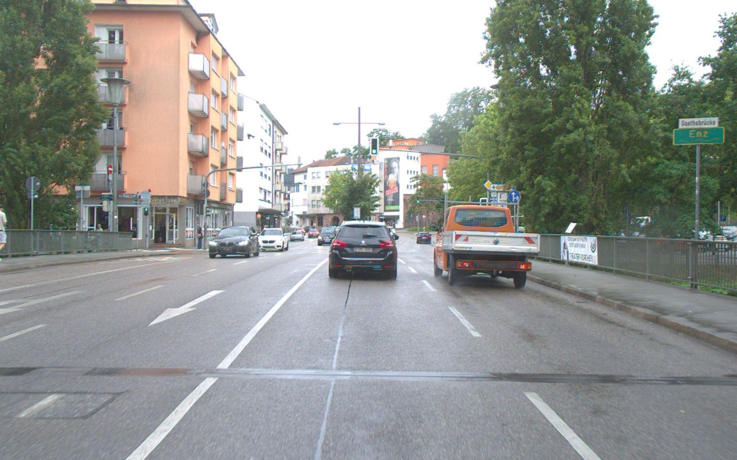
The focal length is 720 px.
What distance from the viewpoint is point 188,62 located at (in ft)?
173

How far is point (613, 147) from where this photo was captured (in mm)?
36741

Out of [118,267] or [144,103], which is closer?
[118,267]

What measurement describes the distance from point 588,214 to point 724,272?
2400 cm

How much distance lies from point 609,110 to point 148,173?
31.3 m

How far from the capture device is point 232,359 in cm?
762

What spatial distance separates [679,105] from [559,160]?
25.6ft

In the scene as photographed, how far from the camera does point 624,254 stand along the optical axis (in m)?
19.4

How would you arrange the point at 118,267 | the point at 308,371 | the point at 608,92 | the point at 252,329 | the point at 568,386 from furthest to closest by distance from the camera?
the point at 608,92
the point at 118,267
the point at 252,329
the point at 308,371
the point at 568,386

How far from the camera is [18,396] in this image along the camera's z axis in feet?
20.0

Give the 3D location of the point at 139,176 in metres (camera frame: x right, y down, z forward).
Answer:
(-16.15, -3.60, 50.77)

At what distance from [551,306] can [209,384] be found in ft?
24.6

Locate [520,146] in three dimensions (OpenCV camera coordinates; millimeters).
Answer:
(8251, -4317, 38642)

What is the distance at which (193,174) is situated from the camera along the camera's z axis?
2095 inches

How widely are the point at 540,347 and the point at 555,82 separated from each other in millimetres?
29937

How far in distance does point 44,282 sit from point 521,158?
1054 inches

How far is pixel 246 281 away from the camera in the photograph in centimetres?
1614

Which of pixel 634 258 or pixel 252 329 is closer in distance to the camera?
pixel 252 329

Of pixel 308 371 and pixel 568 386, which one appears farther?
pixel 308 371

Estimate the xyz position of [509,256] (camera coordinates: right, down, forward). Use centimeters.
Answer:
(348, 63, 1766)

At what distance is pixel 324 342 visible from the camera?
8.66 meters

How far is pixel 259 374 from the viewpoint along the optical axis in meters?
7.12

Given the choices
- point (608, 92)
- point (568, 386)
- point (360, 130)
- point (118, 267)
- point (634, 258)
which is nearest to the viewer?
point (568, 386)
